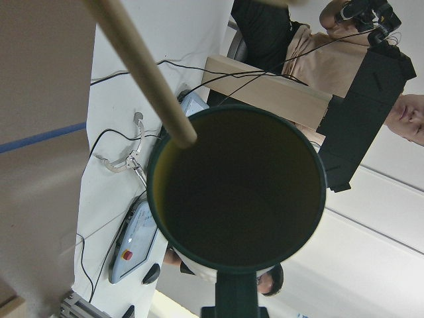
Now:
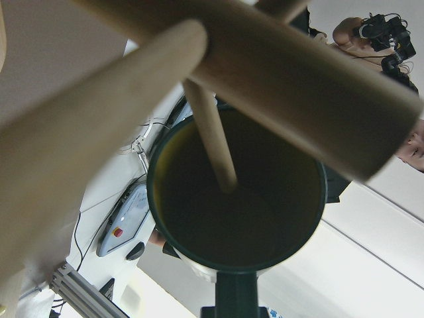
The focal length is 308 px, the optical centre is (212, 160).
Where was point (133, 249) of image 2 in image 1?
[148, 272]
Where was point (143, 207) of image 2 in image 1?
[150, 225]
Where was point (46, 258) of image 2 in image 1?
[48, 289]
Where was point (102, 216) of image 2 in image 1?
[108, 241]
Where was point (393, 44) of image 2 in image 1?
[376, 20]
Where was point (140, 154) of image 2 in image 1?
[137, 170]
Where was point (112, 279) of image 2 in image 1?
[132, 306]
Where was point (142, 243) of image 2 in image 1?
[156, 264]
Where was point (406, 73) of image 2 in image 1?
[395, 45]
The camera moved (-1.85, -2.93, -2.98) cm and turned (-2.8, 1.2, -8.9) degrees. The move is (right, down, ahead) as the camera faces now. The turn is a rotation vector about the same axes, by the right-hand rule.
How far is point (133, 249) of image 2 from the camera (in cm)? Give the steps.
Match in image 1: (148, 272)
Lens distortion: small
With the camera's turn undone = (148, 272) rotated by (2.8, -1.2, 8.9) degrees = (127, 244)
Shift in x = 127 − 133 = -6 px, too small to triangulate
Estimated depth ≈ 140.0 cm
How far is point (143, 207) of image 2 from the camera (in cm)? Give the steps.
Match in image 1: (150, 225)
Lens distortion: small
With the camera's turn undone = (150, 225) rotated by (2.8, -1.2, 8.9) degrees = (136, 199)
Shift in y = 199 − 207 = -8 px, too small to triangulate
Estimated depth ≈ 108.8 cm
